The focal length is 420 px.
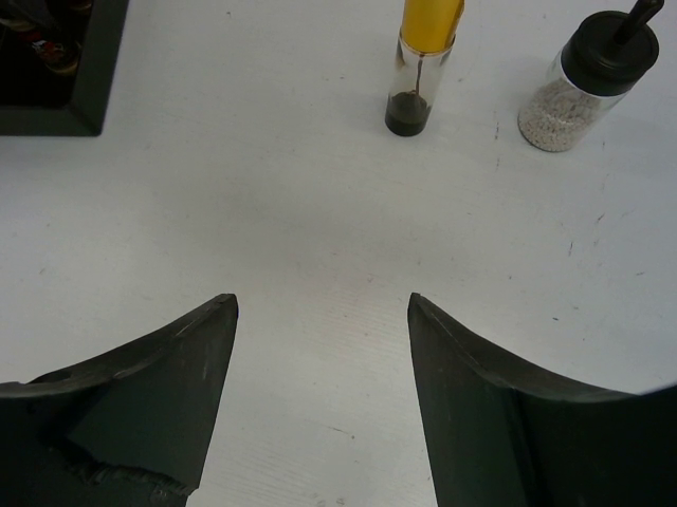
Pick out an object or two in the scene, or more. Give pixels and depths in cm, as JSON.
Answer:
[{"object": "slim yellow-banded bottle", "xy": [423, 63], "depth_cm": 31.7}, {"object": "pale-filled jar", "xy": [582, 90], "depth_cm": 32.7}]

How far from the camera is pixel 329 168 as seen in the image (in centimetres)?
40.1

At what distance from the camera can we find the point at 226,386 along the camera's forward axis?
34.6cm

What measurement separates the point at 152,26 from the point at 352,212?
310mm

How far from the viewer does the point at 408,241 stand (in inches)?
14.98

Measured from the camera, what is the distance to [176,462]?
9.6 centimetres

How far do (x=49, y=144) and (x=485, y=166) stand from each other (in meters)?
0.434

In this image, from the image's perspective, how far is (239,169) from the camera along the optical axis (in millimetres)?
402

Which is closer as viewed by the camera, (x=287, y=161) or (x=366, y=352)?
(x=366, y=352)

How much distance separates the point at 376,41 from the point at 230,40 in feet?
0.518

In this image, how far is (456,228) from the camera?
1.258 feet

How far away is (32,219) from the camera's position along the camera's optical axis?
0.389 metres

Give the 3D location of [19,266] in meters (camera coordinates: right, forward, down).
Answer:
(-0.293, 0.376, 0.006)

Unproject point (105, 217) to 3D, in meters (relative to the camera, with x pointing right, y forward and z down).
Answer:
(-0.221, 0.389, -0.041)

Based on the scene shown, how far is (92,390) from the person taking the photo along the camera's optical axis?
0.065 meters

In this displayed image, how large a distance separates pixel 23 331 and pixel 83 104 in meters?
0.213

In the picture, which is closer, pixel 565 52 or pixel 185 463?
pixel 185 463

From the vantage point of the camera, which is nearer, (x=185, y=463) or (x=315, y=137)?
(x=185, y=463)
